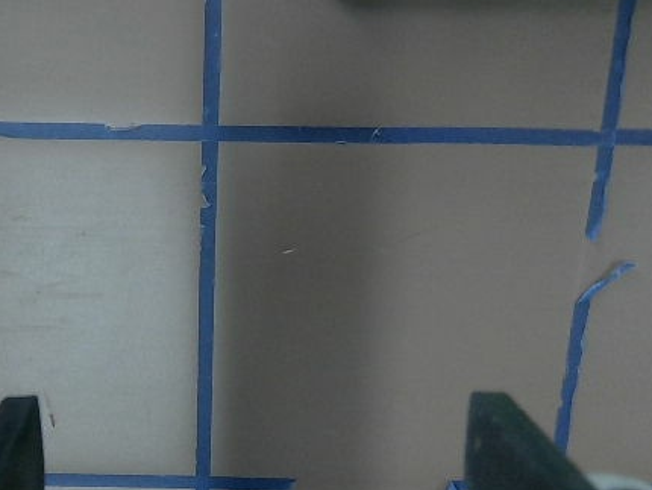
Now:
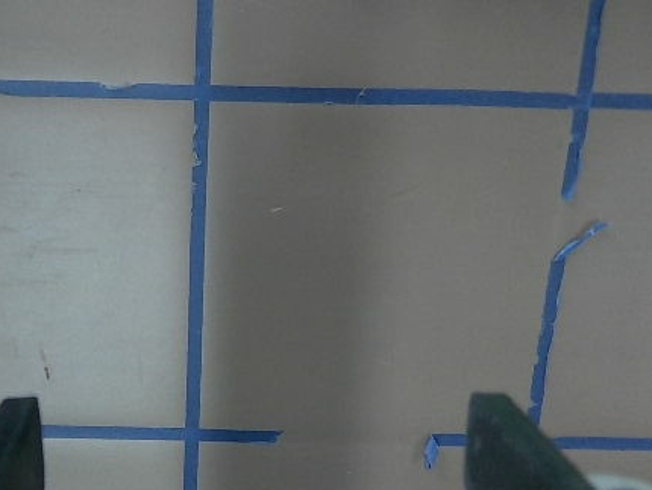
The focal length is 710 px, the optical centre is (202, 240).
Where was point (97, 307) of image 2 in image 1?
[104, 353]
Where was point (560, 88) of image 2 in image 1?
[583, 125]
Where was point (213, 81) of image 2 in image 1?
[221, 121]
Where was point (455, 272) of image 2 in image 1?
[475, 315]
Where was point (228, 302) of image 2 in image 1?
[238, 347]
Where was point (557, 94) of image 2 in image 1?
[580, 131]
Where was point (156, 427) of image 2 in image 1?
[166, 474]
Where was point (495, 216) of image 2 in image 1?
[515, 257]
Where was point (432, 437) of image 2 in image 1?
[452, 484]
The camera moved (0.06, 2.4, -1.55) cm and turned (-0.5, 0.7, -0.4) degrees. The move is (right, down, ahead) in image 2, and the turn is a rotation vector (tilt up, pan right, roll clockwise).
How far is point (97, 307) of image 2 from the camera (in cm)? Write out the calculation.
In image 1: (104, 353)
Lens distortion: small
With the camera's turn undone = (104, 353) rotated by (0.5, -0.7, 0.4) degrees = (95, 346)
Disparity in y = 346 - 307 = 39 px
Pixels from centre = 346 - 240 = 106 px
Depth = (focal length * move down - pixels from centre * move ahead) / disparity = (710 * 2.4 - 106 * (-1.55)) / 39 = (1704 - (-164.3)) / 39 = 1868.3 / 39 = 47.9 cm
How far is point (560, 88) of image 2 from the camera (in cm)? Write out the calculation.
In image 1: (583, 125)
Lens distortion: small
With the camera's turn undone = (583, 125) rotated by (0.5, -0.7, 0.4) degrees = (573, 122)
Disparity in y = 122 - 88 = 34 px
Pixels from centre = 122 - 240 = -118 px
Depth = (focal length * move down - pixels from centre * move ahead) / disparity = (710 * 2.4 - (-118) * (-1.55)) / 34 = (1704 - 182.9) / 34 = 1521.1 / 34 = 44.7 cm
